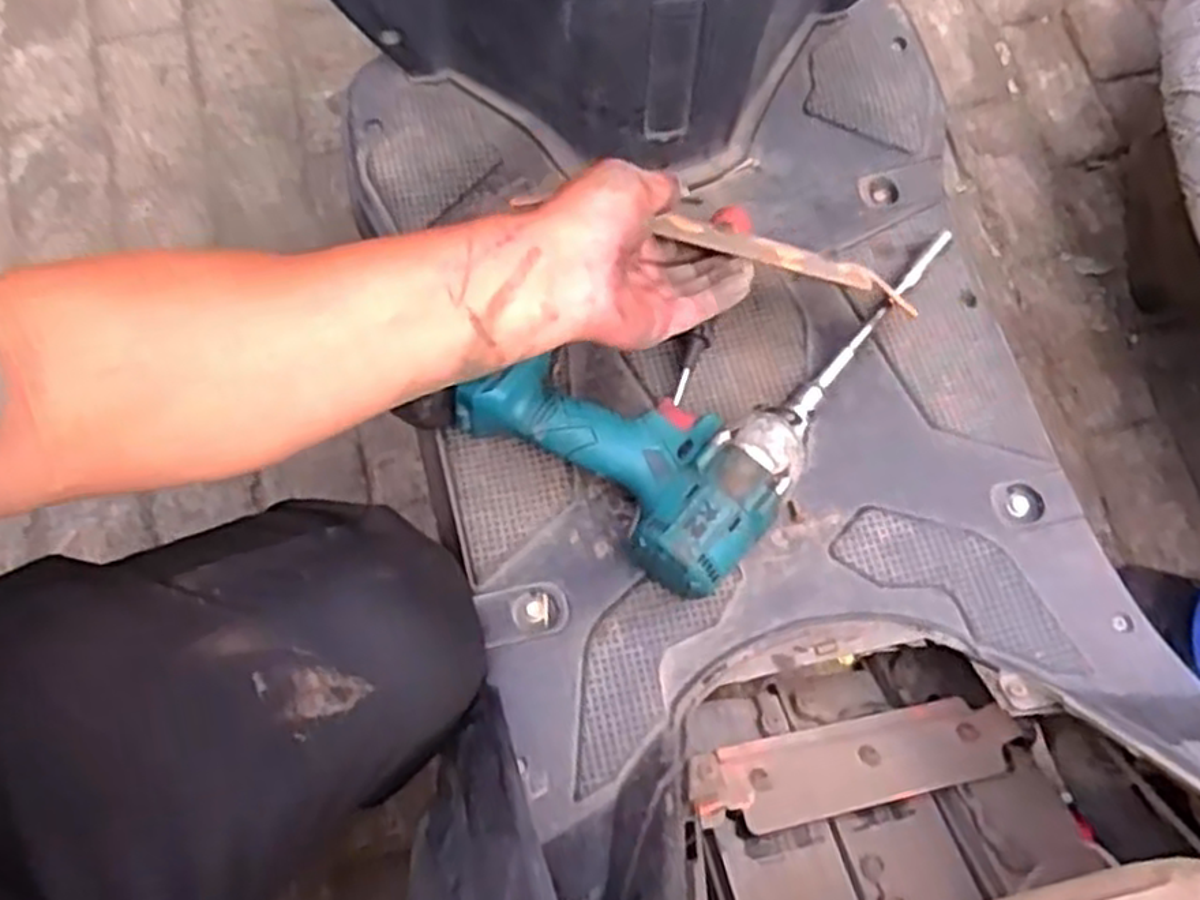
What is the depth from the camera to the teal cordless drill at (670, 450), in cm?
60.2
